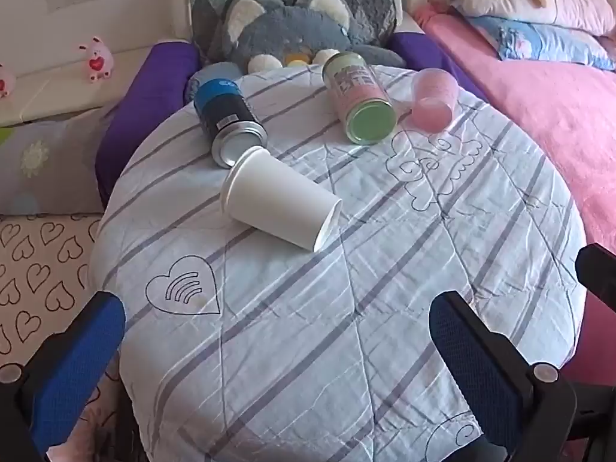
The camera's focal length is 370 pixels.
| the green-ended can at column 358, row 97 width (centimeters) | 6.2 |
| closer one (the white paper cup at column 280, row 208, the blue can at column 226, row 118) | white paper cup |
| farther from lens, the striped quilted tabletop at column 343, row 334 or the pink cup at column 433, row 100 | pink cup |
